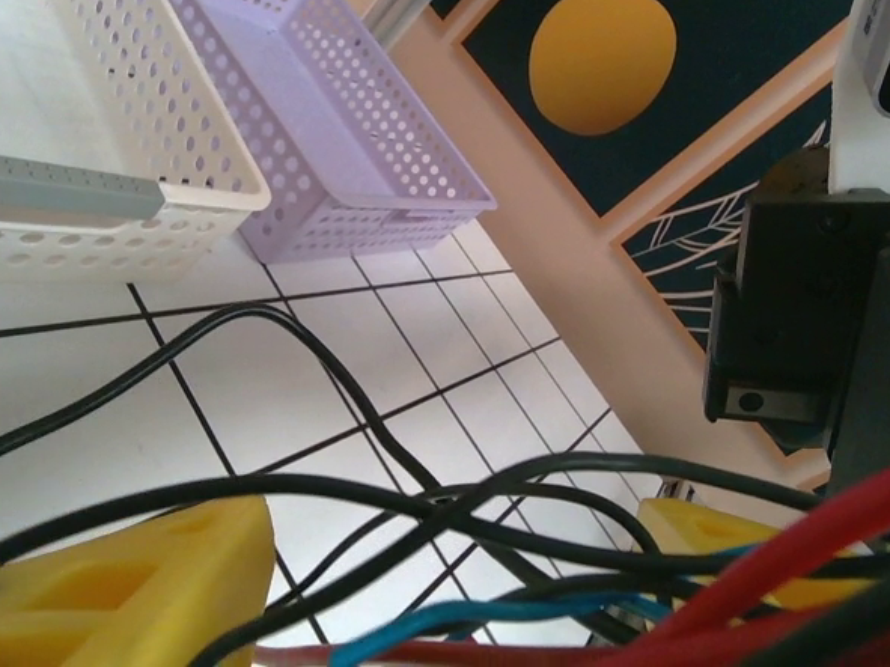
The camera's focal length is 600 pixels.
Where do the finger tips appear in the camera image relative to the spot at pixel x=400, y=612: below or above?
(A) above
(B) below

(A) above

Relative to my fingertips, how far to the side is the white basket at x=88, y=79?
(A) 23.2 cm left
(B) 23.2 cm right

(A) 23.2 cm left

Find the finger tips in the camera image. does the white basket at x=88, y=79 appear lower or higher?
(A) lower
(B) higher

(B) higher

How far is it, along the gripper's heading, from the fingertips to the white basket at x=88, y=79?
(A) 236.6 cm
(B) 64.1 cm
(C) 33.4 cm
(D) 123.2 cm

(C) 33.4 cm

